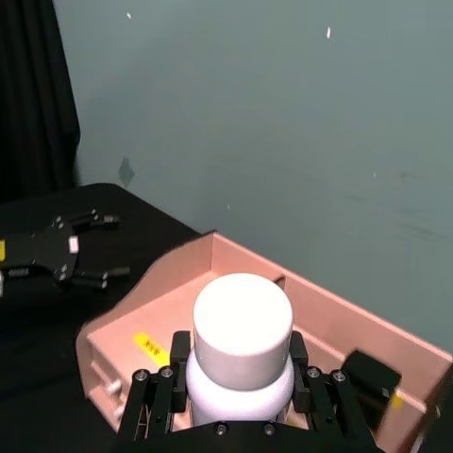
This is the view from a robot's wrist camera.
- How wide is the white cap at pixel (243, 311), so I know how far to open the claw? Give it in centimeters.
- About 3.1 centimeters
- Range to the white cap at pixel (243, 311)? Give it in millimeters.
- About 124 millimeters
